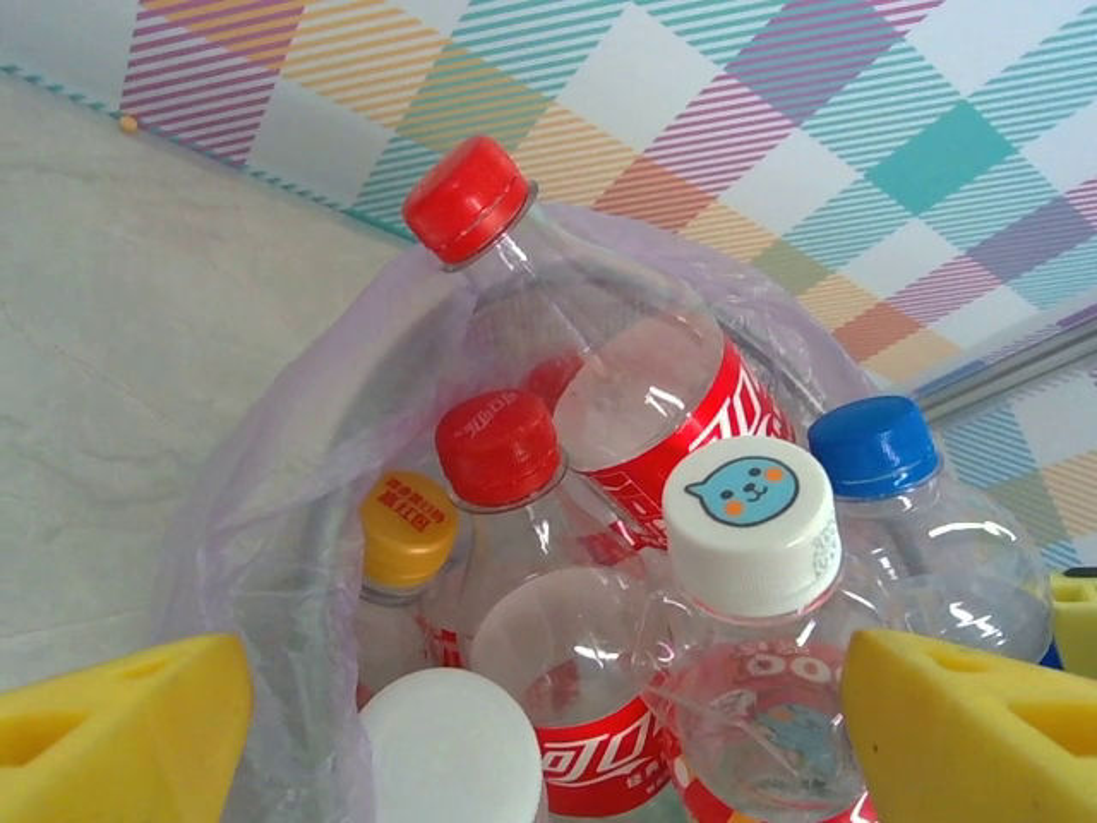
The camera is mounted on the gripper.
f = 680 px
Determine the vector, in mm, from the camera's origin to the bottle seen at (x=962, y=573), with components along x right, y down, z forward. [112, 42, 176]
